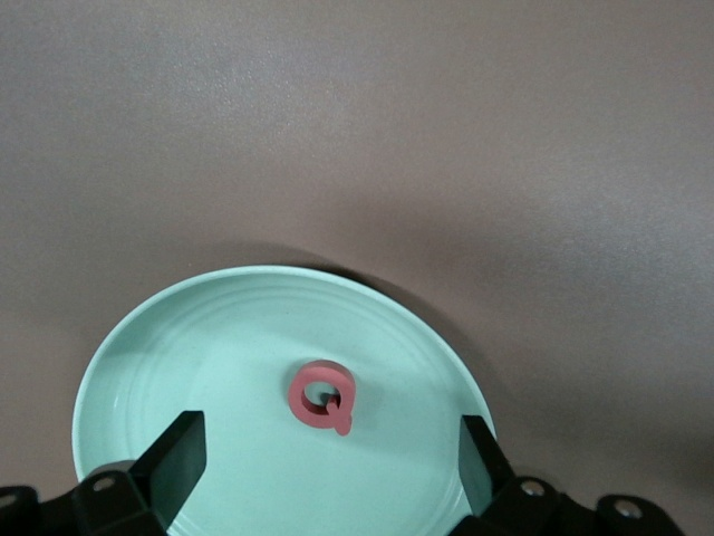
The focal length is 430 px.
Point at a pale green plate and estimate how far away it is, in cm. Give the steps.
Location: (219, 343)
Opposite edges: (77, 400), (483, 400)
Apparent size = 483 − 77 = 406 px
Actual size ≈ 18.2 cm
Depth = focal length × actual size ÷ apparent size = 430 × 18.2 ÷ 406 = 19.3 cm
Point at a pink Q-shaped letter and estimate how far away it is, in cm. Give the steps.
Location: (336, 415)
Opposite edges: (314, 427), (333, 361)
Apparent size = √((333 − 314)² + (427 − 361)²) = 69 px
Actual size ≈ 3.4 cm
Depth = focal length × actual size ÷ apparent size = 430 × 3.4 ÷ 69 = 21.2 cm
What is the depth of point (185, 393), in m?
0.218
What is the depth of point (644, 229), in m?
0.190
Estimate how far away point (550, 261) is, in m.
0.196
